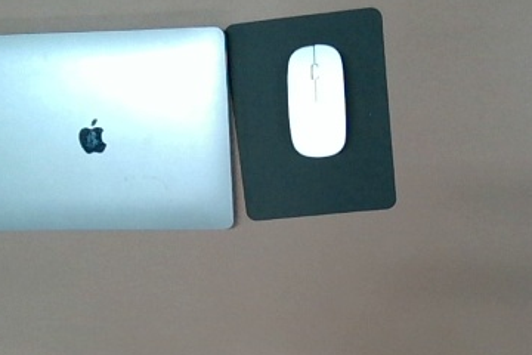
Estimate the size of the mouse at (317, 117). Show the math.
True size ≈ 11.4 cm
Edges: (314, 44), (319, 157)
Size in the image = √((319 − 314)² + (157 − 44)²) = 113 px
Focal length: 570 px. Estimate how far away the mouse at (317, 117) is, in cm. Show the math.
Depth = focal length × true size ÷ size in the image = 570 × 11.4 ÷ 113 = 57.5 cm
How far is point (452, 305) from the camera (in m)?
0.64
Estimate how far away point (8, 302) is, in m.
0.67
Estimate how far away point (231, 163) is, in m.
0.62
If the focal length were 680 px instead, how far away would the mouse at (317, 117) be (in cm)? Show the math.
Depth = focal length × true size ÷ size in the image = 680 × 11.4 ÷ 113 = 68.6 cm
